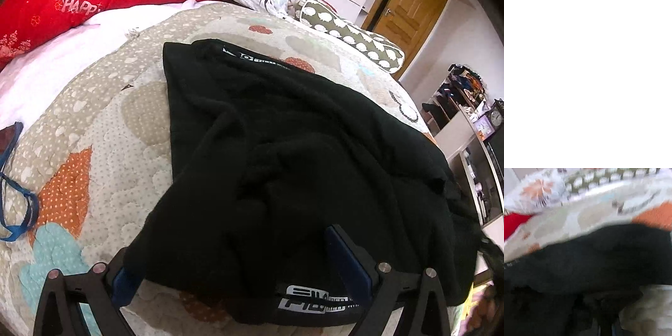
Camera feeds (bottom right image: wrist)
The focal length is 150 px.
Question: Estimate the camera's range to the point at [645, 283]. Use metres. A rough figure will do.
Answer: It's 0.15 metres away.

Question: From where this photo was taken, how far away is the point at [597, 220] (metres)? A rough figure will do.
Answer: 0.35 metres or so.

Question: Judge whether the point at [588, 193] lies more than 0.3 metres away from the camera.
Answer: Yes.

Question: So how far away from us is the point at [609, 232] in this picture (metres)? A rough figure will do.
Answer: Around 0.23 metres.

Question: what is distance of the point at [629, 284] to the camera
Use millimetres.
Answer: It's about 152 millimetres away.

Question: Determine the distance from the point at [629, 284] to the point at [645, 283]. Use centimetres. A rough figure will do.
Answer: Approximately 2 centimetres.

